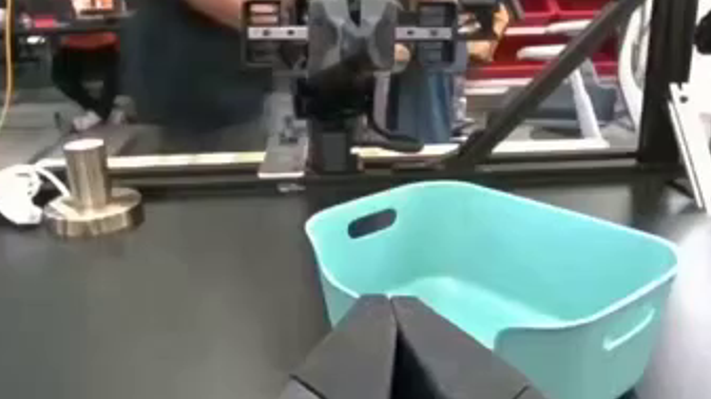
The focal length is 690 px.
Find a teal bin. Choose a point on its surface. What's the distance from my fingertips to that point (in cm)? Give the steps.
Where the fingertips would meet: at (392, 332), depth ~ 11.0 cm
Teal bin: at (549, 279), depth ~ 51.1 cm
Forward = object depth - fingertip depth = 51.1 - 11.0 = 40.1 cm
Right of the fingertips ~ 15.5 cm
Down from the fingertips ~ 3.1 cm
Total distance = sqrt(forward**2 + right**2 + down**2) = sqrt(40.1**2 + 15.5**2 + 3.1**2) = 43.1 cm
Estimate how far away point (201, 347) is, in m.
0.507
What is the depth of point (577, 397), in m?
0.368
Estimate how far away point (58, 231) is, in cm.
74.8
